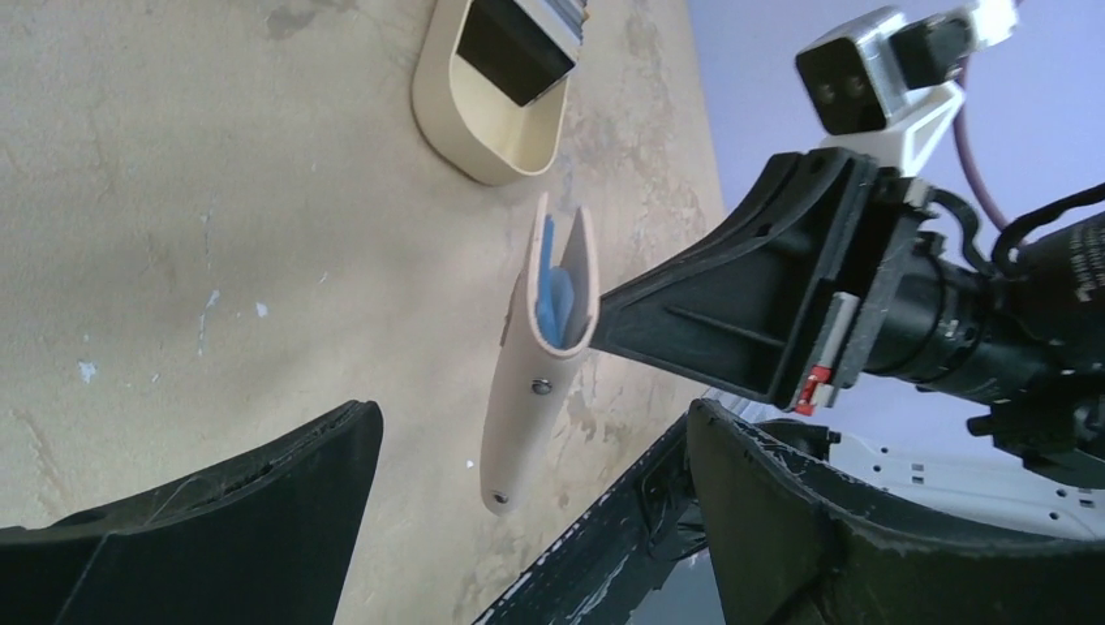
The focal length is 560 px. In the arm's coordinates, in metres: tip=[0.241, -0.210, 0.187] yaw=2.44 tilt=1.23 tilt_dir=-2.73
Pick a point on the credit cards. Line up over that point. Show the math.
Credit cards: pixel (521, 39)
Where the gripper would land: (241, 413)
Error right in the image ≈ 0.131 m
Error up in the image ≈ 0.248 m
Image right, in the arm's axes = (cos(yaw), sin(yaw)) = (cos(2.44), sin(2.44)) = (-0.764, 0.645)
Image up, in the arm's axes = (-sin(yaw), cos(yaw)) = (-0.645, -0.764)
Move = error right × image right + error up × image up = 0.131 × (-0.764, 0.645) + 0.248 × (-0.645, -0.764) = (-0.260, -0.105) m
Goal = tip + move = (0.241, -0.210) + (-0.260, -0.105) = (-0.019, -0.315) m
Distance to move = √((-0.260)² + (-0.105)²) = 0.280 m
Lined up already (within 0.02 m)? 0.280 ≥ 0.02, so no
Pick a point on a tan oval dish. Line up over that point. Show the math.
Tan oval dish: pixel (485, 159)
Where the gripper would land: (241, 413)
Error right in the image ≈ 0.114 m
Error up in the image ≈ 0.159 m
Image right, in the arm's axes = (cos(yaw), sin(yaw)) = (cos(2.44), sin(2.44)) = (-0.764, 0.645)
Image up, in the arm's axes = (-sin(yaw), cos(yaw)) = (-0.645, -0.764)
Move = error right × image right + error up × image up = 0.114 × (-0.764, 0.645) + 0.159 × (-0.645, -0.764) = (-0.190, -0.048) m
Goal = tip + move = (0.241, -0.210) + (-0.190, -0.048) = (0.051, -0.258) m
Distance to move = √((-0.190)² + (-0.048)²) = 0.196 m
Lined up already (within 0.02 m)? 0.196 ≥ 0.02, so no
